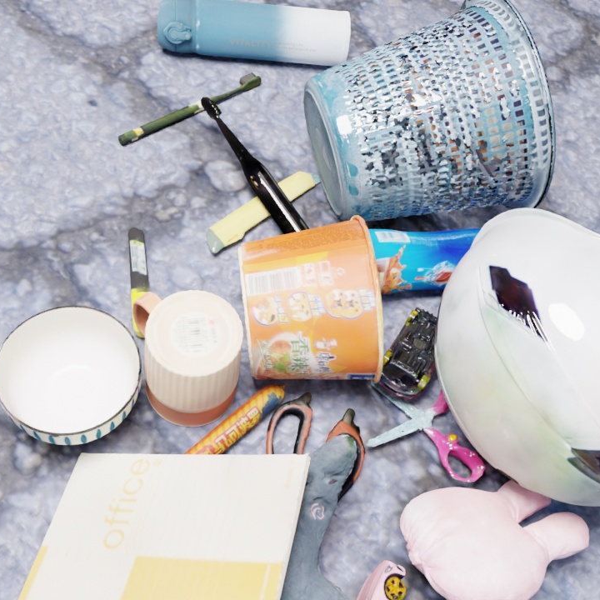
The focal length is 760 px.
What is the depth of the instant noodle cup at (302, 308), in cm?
67.7
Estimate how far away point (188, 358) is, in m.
0.614
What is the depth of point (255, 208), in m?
0.787
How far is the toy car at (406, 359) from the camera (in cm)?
72.7
